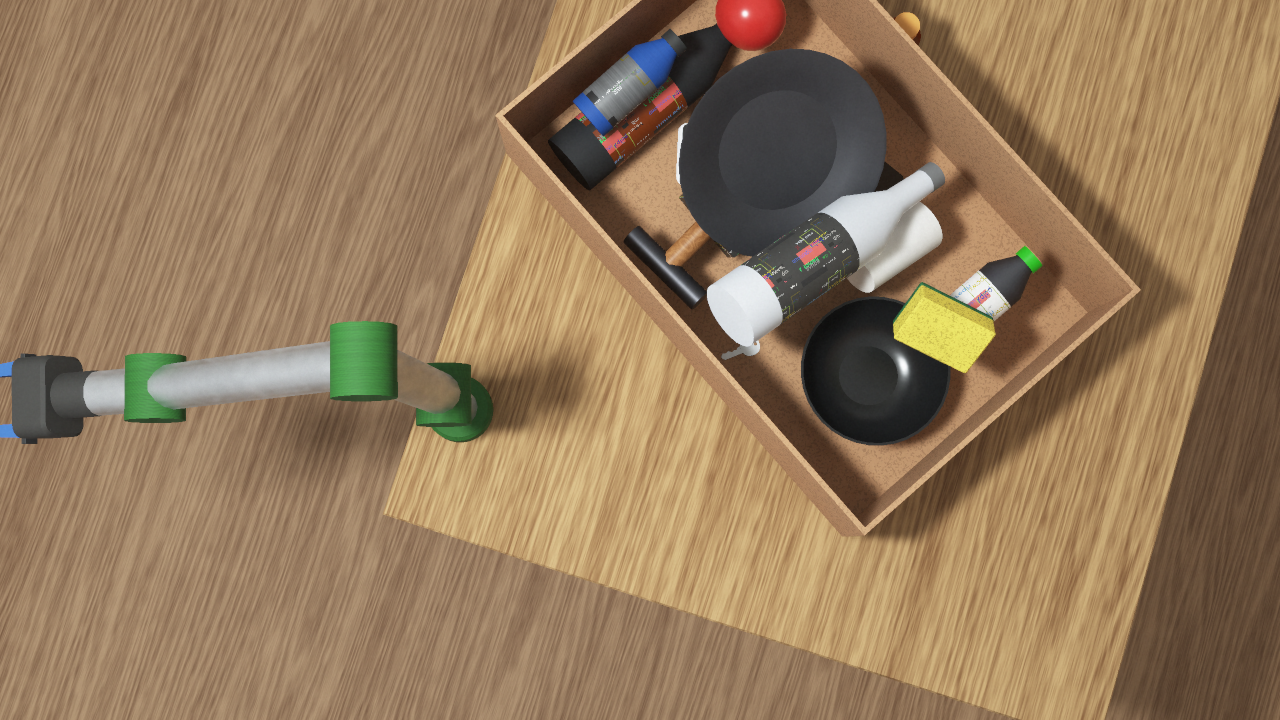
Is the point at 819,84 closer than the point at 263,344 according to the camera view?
Yes

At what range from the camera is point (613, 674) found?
2649 mm

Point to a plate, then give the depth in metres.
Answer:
(779, 146), 1.717 metres

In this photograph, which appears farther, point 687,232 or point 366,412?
point 366,412

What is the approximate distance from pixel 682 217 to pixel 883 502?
413 mm

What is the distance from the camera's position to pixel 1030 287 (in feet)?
6.118

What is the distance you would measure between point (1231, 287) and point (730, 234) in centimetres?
137.0

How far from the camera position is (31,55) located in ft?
9.070

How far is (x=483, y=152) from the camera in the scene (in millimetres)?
2753

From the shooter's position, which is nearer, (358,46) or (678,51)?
(678,51)

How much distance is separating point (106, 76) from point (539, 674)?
1283mm

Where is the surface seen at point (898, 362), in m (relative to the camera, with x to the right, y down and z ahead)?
(0.303, 0.003, 1.848)

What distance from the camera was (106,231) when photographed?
272.9 centimetres

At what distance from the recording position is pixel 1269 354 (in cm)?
272.6

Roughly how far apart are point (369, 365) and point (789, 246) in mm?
523

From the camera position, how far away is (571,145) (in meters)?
1.802

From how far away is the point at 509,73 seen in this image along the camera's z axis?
2.770 metres

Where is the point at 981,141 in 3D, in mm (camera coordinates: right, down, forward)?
(380, -243, 1754)
